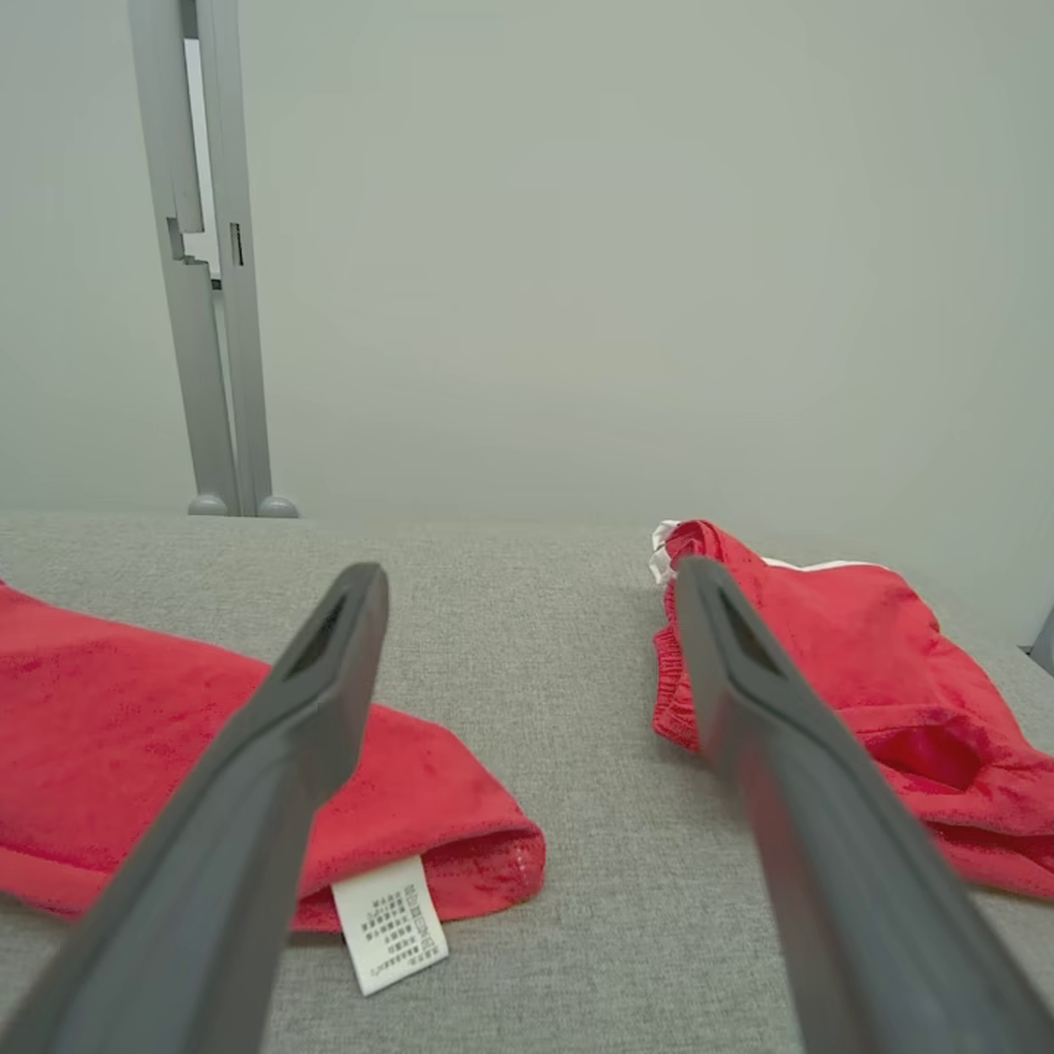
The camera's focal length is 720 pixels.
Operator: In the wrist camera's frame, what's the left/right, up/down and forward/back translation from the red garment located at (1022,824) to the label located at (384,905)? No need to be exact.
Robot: 21 cm to the left, then 1 cm down, then 3 cm back
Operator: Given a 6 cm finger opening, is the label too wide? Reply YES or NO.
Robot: NO
